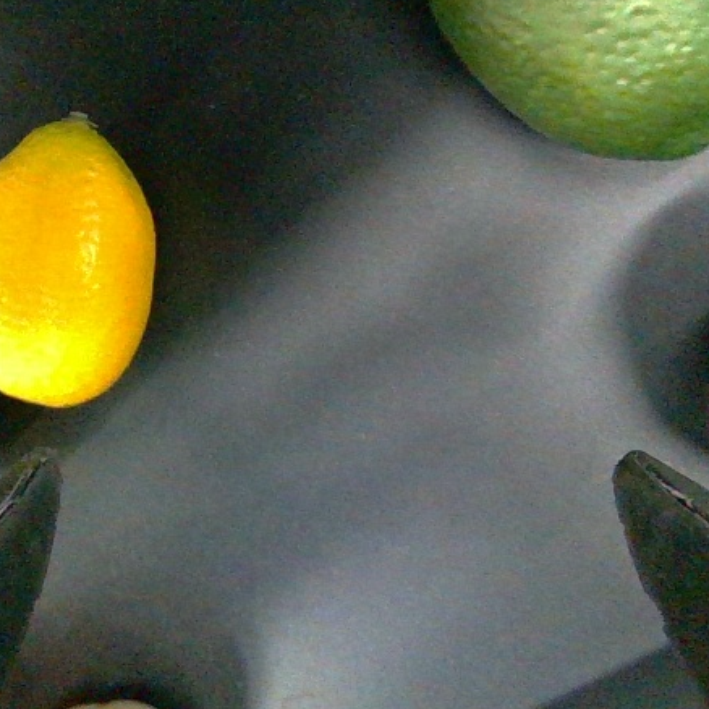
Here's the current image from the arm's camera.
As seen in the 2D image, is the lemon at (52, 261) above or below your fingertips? above
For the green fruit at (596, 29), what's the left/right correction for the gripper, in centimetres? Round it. right: 6 cm
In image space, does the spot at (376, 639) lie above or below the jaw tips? below
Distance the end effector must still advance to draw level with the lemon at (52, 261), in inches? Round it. 3 in
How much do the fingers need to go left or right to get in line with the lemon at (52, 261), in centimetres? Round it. left: 7 cm
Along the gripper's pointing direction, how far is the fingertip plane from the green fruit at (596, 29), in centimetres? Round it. 8 cm
